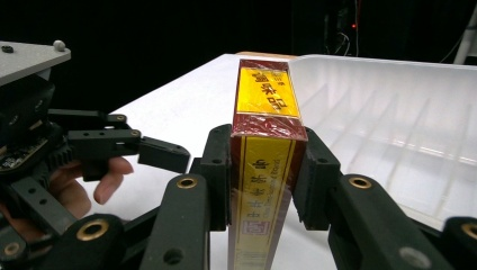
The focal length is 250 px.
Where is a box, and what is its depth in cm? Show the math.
Pixel: (269, 138)
Endpoints: (232, 164), (300, 166)
Size in the image = sqrt((300 - 232)^2 + (166 - 164)^2) = 68 px
Actual size ≈ 2.4 cm
Depth = focal length * actual size / size in the image = 250 * 2.4 / 68 = 8.8 cm
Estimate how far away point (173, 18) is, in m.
1.10
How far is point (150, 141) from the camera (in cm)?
19.0
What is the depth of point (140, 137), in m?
0.19
